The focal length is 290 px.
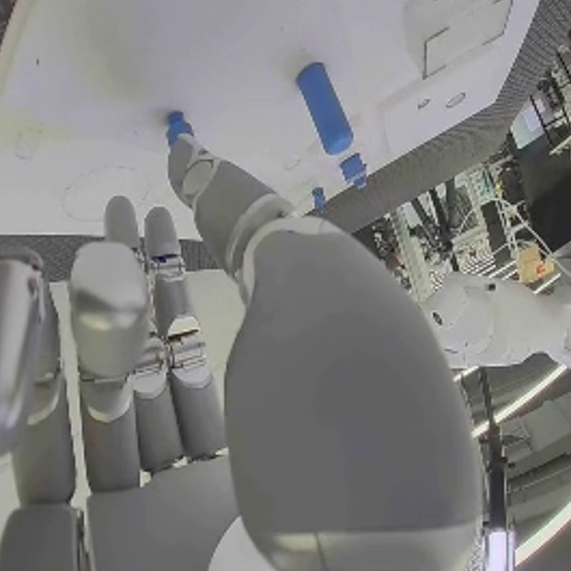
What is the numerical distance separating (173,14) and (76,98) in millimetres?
55

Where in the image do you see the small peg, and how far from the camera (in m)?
(177, 121), 0.139 m

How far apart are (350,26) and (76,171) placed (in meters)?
0.171

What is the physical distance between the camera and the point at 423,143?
0.342 metres

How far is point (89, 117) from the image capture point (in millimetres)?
113

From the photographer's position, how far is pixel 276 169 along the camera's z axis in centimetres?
26.1

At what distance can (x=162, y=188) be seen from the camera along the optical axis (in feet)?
0.678

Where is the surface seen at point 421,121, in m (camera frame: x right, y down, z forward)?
(0.145, -0.134, 0.273)

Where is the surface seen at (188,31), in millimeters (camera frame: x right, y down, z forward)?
(-38, -87, 102)

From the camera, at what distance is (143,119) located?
0.440ft

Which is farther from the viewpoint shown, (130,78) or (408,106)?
(408,106)

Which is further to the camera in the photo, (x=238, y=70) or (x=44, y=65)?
(x=238, y=70)

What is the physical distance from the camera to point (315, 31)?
0.129m

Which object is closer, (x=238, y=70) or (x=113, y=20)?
(x=113, y=20)

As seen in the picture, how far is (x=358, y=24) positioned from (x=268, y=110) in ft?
0.235

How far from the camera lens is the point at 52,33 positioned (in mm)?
69

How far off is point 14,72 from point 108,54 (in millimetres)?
41

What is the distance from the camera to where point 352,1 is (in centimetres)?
11.8
